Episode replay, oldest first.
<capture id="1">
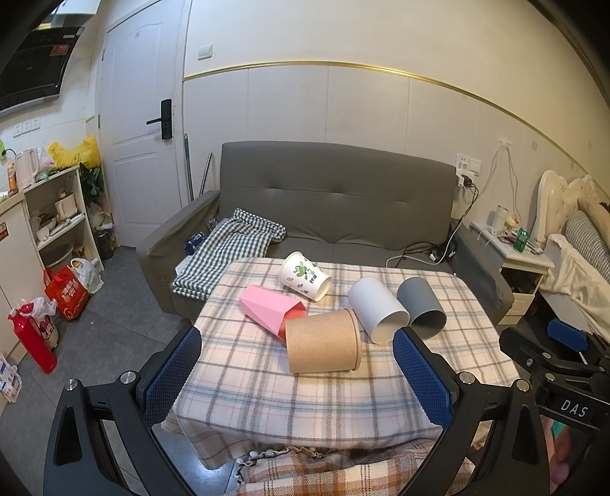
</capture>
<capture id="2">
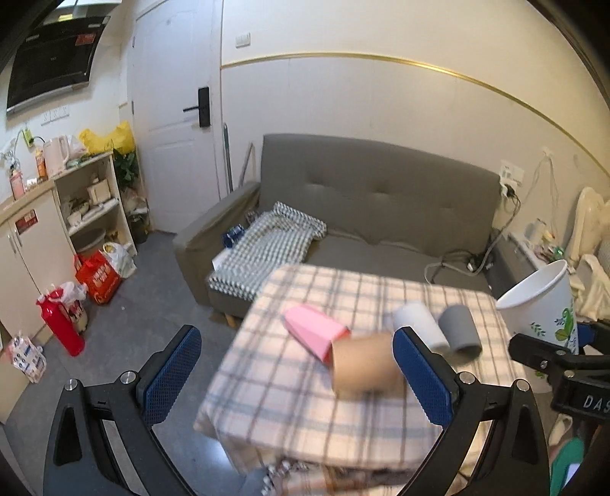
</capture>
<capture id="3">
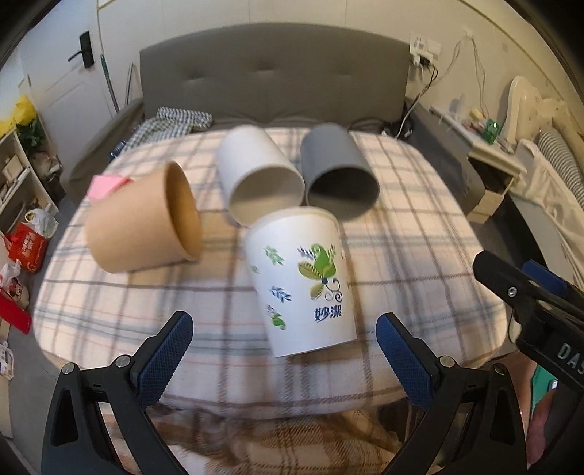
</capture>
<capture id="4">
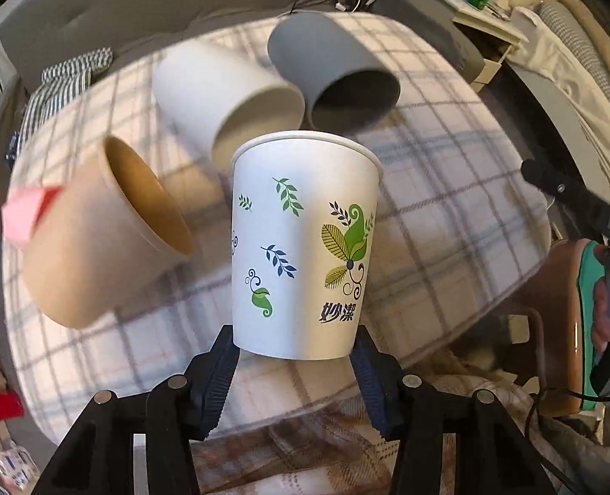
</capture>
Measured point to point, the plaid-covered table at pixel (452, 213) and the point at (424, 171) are 0.040 m apart.
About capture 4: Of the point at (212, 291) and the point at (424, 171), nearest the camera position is the point at (212, 291).
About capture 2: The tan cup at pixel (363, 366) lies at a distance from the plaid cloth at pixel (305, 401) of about 0.096 m.
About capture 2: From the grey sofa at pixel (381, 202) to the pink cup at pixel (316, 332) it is 0.789 m.
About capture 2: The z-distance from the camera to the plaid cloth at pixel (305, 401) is 0.280 m.
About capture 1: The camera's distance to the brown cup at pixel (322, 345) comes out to 0.266 m.
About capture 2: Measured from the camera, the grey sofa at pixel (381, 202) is 0.939 m away.
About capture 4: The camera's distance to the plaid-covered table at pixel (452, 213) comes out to 0.177 m.
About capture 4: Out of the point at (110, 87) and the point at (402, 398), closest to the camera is the point at (402, 398).
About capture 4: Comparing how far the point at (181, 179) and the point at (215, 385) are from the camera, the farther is the point at (181, 179).
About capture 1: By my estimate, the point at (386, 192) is 0.952 m from the camera.
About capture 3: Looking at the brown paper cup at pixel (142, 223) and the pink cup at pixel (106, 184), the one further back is the pink cup.
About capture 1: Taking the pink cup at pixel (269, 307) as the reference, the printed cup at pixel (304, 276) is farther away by 0.076 m.
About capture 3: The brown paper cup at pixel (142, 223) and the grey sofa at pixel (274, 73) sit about 0.832 m from each other.
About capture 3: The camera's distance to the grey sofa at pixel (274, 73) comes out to 0.653 m.
